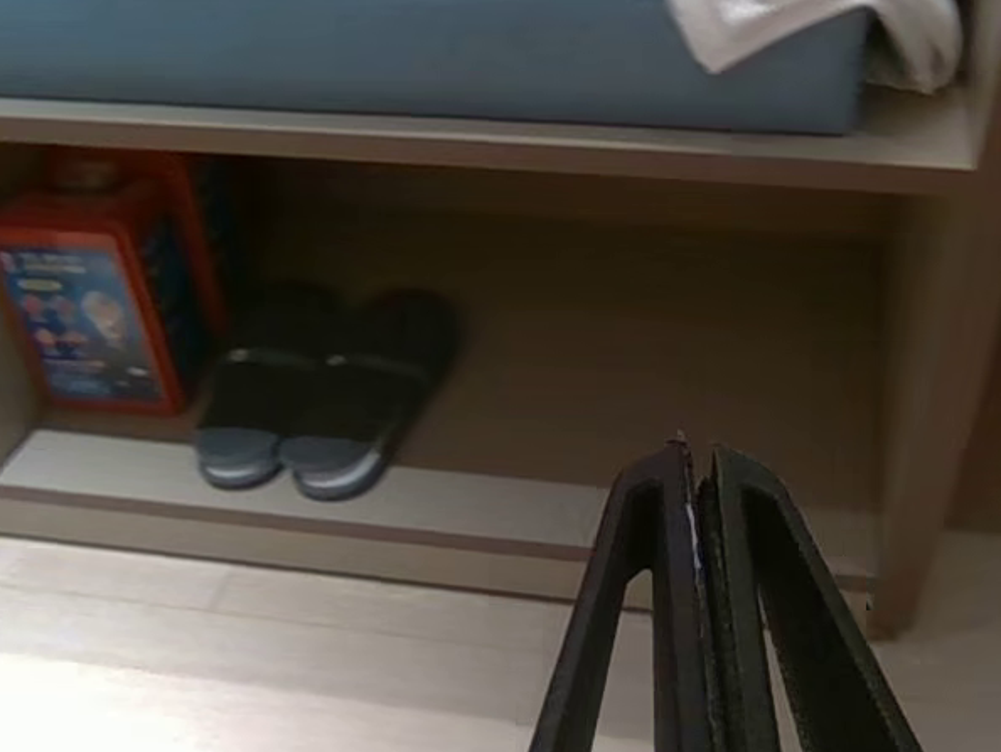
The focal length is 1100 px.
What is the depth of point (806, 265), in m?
1.182
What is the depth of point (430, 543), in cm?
94.0
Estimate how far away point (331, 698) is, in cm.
90.3
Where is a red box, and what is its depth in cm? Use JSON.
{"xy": [91, 268], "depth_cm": 93.1}
